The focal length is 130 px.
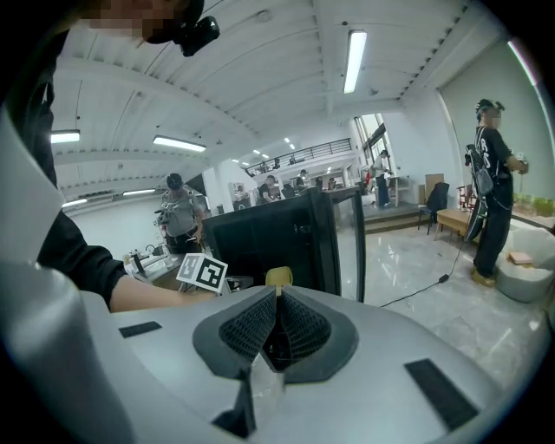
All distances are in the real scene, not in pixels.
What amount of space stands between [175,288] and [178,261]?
10.42 inches

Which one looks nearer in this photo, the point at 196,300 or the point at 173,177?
the point at 196,300

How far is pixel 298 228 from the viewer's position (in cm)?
41.8

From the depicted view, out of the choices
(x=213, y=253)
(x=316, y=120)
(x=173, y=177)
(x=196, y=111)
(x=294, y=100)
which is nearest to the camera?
(x=213, y=253)

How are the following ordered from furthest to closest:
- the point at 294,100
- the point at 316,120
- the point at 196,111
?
the point at 316,120 > the point at 294,100 > the point at 196,111

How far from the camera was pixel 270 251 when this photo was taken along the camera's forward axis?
44.9 centimetres

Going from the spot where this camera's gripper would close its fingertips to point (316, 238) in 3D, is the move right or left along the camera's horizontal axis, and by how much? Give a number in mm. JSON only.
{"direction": "right", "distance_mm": 110}

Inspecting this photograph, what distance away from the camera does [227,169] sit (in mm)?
4051

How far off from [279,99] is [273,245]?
9.155 feet

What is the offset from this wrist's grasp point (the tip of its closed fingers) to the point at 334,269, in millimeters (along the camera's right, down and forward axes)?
(160, 79, 224)

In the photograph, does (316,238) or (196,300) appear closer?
(196,300)

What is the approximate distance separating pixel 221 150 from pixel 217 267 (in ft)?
13.725

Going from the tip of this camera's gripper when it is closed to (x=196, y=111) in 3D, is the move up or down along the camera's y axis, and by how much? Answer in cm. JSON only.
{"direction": "up", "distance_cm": 192.3}

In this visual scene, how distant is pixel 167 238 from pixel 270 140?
3.180 m

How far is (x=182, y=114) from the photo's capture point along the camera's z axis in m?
1.548

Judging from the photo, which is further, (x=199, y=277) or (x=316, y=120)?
(x=316, y=120)

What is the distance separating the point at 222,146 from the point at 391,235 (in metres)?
4.602

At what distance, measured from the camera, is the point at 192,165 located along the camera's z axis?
3.641 m

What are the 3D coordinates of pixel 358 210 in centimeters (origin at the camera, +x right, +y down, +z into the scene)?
(36.8, -5.0, 54.4)

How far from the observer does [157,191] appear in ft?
12.567

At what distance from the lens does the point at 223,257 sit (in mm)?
435

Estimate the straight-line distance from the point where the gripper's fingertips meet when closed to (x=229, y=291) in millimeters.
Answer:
217

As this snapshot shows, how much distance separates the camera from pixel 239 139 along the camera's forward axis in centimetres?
308.2

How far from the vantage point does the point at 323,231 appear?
12.57 inches

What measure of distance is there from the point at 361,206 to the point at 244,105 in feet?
8.695

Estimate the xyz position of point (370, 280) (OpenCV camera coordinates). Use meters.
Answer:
(1.052, 0.676, 1.233)

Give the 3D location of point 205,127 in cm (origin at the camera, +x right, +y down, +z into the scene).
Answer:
(-150.3, -193.8, 214.0)
